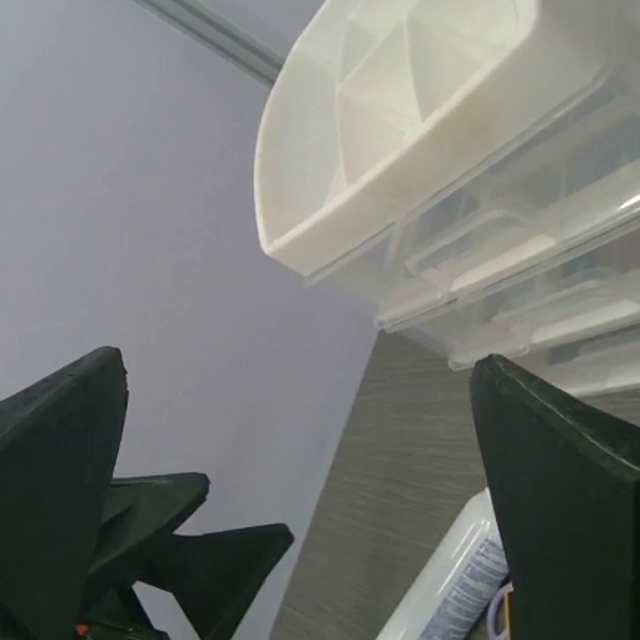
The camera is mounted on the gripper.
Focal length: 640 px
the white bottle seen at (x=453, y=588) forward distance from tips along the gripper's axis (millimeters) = 30
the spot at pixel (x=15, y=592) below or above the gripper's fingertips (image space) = below
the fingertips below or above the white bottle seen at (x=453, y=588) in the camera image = above
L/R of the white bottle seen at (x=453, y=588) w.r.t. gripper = right
